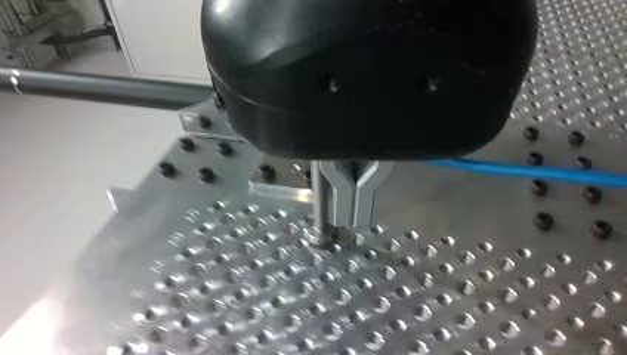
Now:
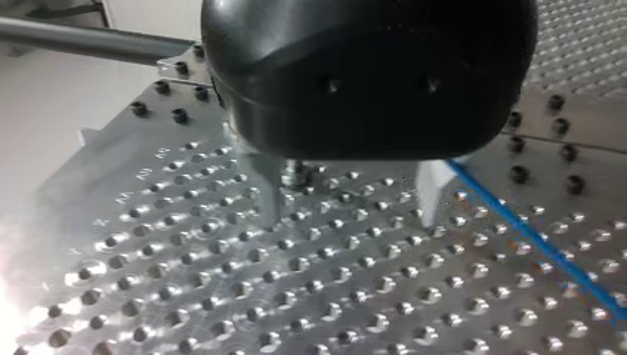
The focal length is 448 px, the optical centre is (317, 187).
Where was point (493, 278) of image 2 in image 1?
[525, 339]
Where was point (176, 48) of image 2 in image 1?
[196, 93]
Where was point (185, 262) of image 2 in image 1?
[222, 333]
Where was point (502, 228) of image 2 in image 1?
[531, 281]
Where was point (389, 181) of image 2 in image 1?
[415, 234]
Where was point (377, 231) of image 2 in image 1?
[407, 290]
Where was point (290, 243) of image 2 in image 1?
[322, 307]
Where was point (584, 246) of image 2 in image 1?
[618, 297]
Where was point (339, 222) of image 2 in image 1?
[368, 282]
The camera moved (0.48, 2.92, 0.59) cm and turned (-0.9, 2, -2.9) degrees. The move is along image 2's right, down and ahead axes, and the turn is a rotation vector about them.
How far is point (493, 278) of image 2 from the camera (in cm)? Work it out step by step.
Same point in image 1: (525, 339)
Lens distortion: small
With the camera's turn undone = (525, 339) rotated by (0.9, -2, 2.9) degrees = (498, 339)
Shift in y = 339 - 278 = 61 px
Pixels from centre = 339 - 187 = 152 px
Depth = (focal length * move down - pixels from centre * move ahead) / shift = (448 * 2.92 - 152 * 0.59) / 61 = (1308.16 - 89.68) / 61 = 1218.48 / 61 = 20.0 cm
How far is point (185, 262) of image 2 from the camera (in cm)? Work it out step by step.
Same point in image 1: (222, 333)
Lens distortion: small
With the camera's turn undone = (222, 333) rotated by (0.9, -2, 2.9) degrees = (199, 321)
Shift in y = 321 - 262 = 59 px
Pixels from centre = 321 - 187 = 134 px
Depth = (focal length * move down - pixels from centre * move ahead) / shift = (448 * 2.92 - 134 * 0.59) / 59 = (1308.16 - 79.06) / 59 = 1229.1 / 59 = 20.8 cm
